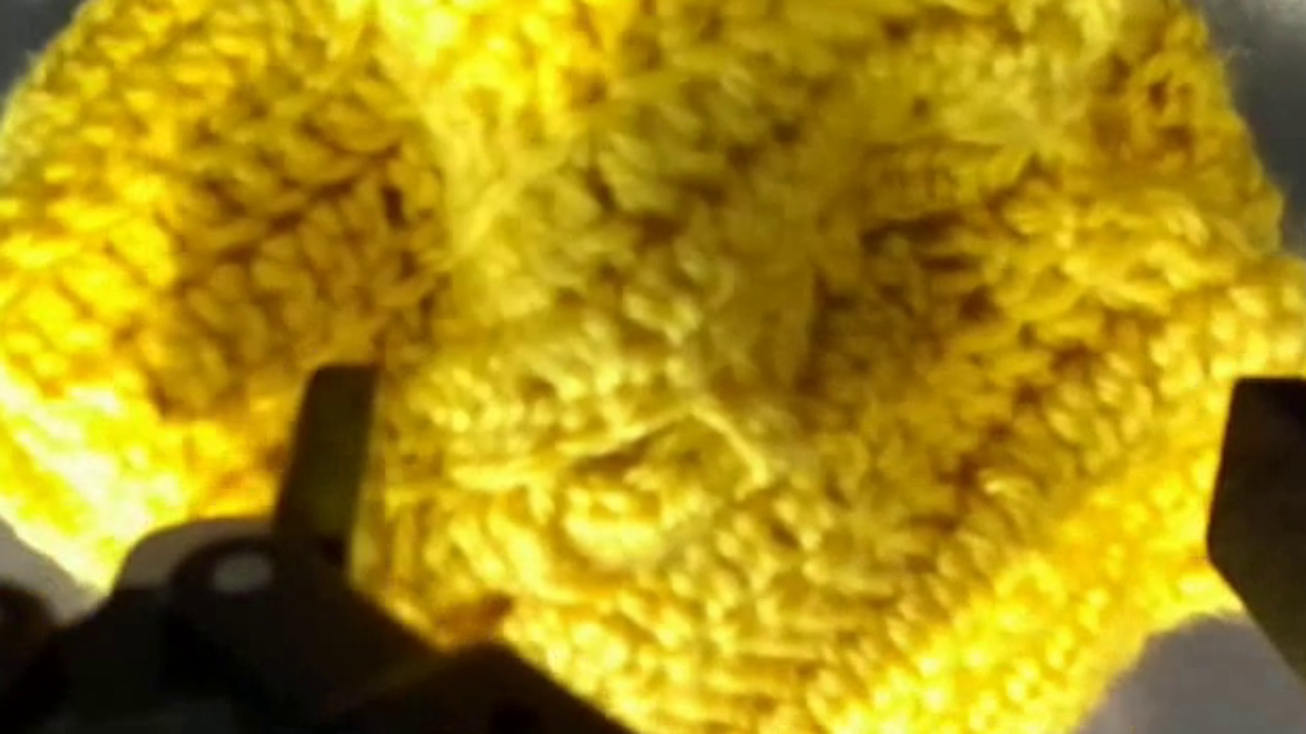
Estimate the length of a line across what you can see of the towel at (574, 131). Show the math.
Physical span ≈ 14.9 cm
Opposite edges: (18, 86), (1275, 189)
Span in pixels = √((1275 - 18)² + (189 - 86)²) = 1261 px
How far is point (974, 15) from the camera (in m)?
0.165
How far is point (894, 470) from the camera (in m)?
0.178
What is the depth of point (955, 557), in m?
0.180
